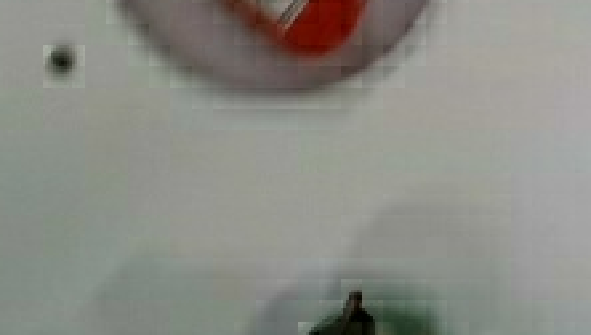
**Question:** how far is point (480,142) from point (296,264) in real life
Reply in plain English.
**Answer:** Going straight from point (296,264) to point (480,142) covers 0.162m.

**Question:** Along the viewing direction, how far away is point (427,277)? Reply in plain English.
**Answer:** Point (427,277) sits 0.592m from the camera.

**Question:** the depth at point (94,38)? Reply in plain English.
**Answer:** Point (94,38) appears at a camera distance of 0.628m.

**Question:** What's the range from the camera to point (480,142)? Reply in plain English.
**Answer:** The estimated depth of point (480,142) from the camera is 0.595m.

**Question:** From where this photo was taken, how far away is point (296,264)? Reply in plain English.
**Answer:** The camera is separated from point (296,264) by 0.602m.

